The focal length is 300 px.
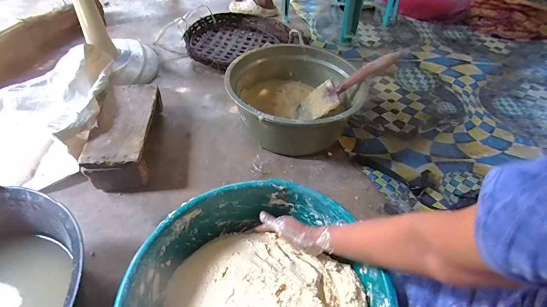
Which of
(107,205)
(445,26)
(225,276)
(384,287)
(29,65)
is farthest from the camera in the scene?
(445,26)

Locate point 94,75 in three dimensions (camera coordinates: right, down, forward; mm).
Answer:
(-631, -277, 1068)

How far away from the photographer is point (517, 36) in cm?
145.5

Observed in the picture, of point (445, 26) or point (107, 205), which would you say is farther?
point (445, 26)

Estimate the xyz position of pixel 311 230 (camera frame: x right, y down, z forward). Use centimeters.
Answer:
(7.3, 14.6, 57.5)

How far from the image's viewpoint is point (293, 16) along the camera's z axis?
1642mm

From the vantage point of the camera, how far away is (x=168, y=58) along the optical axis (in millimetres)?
1345

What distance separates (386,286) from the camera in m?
0.488

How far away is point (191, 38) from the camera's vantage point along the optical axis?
1331mm

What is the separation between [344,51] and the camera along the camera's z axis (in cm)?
141.9

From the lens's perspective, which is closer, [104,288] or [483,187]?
[483,187]

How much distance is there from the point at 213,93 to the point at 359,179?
0.642 m

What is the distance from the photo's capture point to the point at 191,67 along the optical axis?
1302 mm

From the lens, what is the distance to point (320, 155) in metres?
0.957

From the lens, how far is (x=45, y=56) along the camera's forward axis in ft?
4.303

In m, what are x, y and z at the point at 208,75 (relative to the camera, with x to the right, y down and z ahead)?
(-0.276, -0.329, 1.280)

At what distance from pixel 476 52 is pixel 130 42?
155.0 cm

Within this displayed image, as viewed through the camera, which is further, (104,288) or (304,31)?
(304,31)

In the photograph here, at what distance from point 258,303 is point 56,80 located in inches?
43.50

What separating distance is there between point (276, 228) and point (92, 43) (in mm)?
1009

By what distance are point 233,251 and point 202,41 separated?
105.1 cm

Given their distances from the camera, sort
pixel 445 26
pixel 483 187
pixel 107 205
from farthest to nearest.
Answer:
pixel 445 26, pixel 107 205, pixel 483 187

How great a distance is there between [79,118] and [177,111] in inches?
13.71
